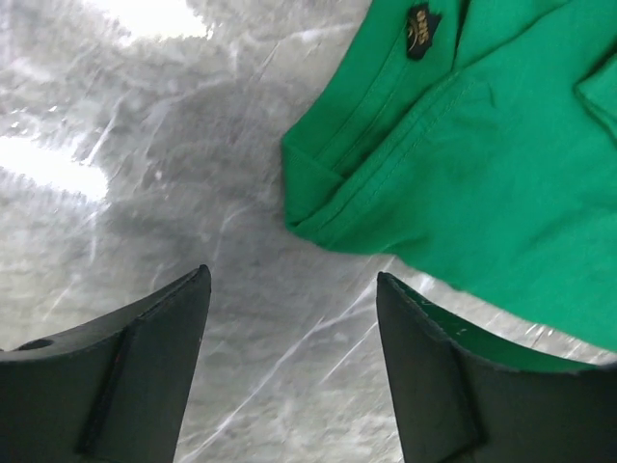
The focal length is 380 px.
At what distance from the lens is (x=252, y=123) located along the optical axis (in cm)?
14.4

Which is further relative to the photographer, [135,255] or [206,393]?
[206,393]

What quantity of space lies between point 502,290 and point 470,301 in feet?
0.064

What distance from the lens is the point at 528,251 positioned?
0.627 feet

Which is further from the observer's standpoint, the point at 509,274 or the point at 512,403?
the point at 509,274

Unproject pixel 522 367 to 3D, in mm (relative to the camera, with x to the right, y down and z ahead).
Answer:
(35, 22, 61)

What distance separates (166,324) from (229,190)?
65 mm

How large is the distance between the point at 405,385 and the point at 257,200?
90 millimetres

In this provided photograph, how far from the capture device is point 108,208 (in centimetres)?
14.1

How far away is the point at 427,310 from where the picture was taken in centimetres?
10.2

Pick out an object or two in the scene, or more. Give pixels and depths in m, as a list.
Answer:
- green shirt (463, 154): 0.158 m

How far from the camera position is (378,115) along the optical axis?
152 millimetres

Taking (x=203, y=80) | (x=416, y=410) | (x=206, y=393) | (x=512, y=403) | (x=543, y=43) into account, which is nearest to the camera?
(x=512, y=403)

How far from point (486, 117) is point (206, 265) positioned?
0.133 metres

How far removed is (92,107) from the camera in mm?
127

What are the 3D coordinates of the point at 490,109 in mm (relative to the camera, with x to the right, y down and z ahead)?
(76, -52, 155)

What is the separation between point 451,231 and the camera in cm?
16.6

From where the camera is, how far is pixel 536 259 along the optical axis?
0.646 feet
